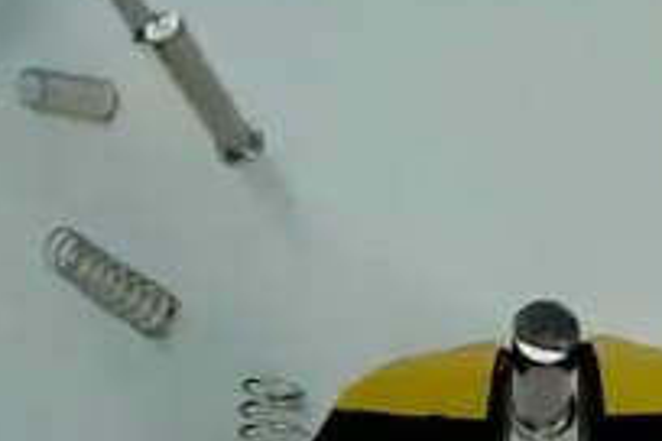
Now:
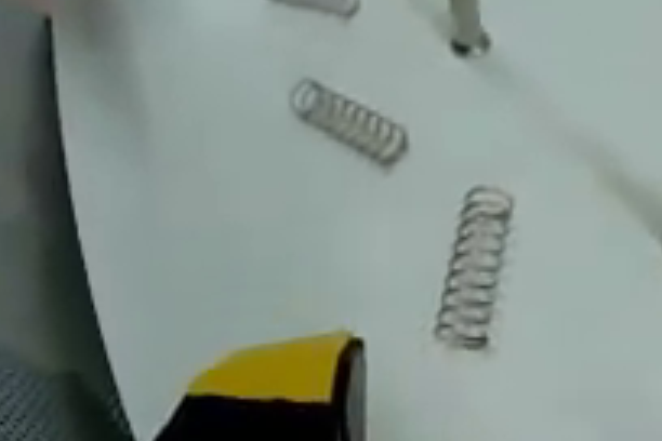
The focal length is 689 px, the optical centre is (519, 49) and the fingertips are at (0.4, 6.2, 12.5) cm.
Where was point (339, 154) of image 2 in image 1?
[105, 320]
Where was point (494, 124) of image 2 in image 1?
[275, 260]
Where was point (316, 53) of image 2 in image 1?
[76, 176]
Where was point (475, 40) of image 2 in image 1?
[244, 142]
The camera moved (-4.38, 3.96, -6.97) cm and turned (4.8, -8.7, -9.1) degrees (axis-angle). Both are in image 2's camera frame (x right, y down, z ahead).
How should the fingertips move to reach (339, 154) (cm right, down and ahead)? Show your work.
In image 1: (105, 320)
Lens distortion: too large to triangulate
Depth by eye ~ 25.3 cm
Right of the camera ~ -6.8 cm
Down from the camera ~ 4.0 cm
From the fingertips = (right, down, depth) - fingertips = (-6.8, 4.0, 25.3) - (0.4, 6.2, 12.5) = (-7.2, -2.2, 12.8) cm
Between the fingers? no
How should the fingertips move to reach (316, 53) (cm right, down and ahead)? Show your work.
In image 1: (76, 176)
Lens distortion: too large to triangulate
Depth by eye ~ 30.1 cm
Right of the camera ~ -9.1 cm
Down from the camera ~ 0.2 cm
From the fingertips = (right, down, depth) - fingertips = (-9.1, 0.2, 30.1) - (0.4, 6.2, 12.5) = (-9.5, -6.0, 17.6) cm
Between the fingers? no
